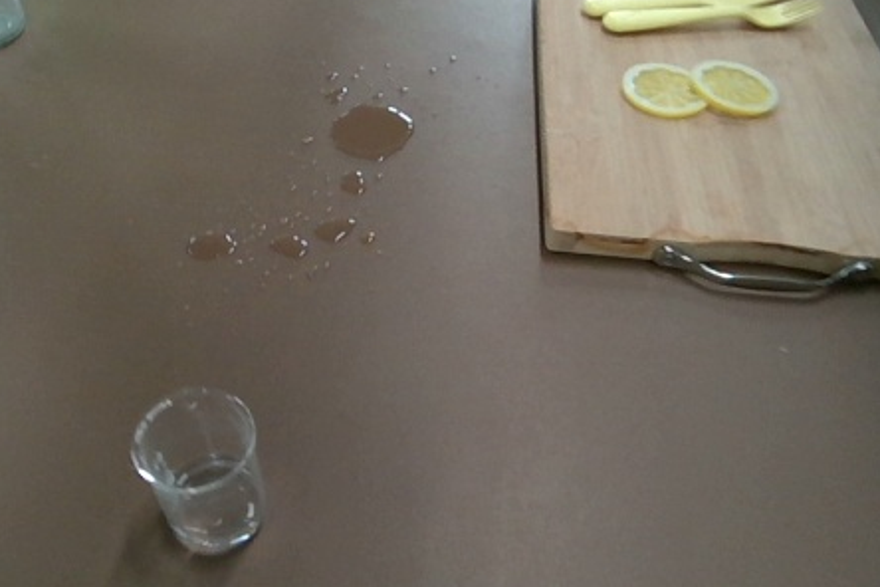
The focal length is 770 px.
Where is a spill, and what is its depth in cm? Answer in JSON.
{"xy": [369, 131], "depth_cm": 52.2}
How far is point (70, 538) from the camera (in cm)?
33.9
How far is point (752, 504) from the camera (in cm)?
34.3
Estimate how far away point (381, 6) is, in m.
0.63
